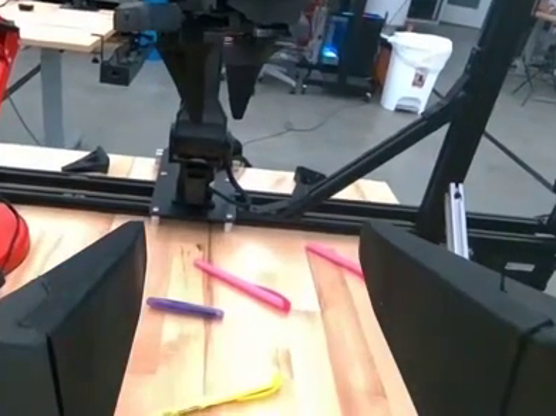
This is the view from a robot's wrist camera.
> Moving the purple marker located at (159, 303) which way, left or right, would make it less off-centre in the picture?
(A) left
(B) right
B
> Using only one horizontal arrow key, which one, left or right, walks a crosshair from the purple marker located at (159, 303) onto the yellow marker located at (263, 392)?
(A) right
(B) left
A
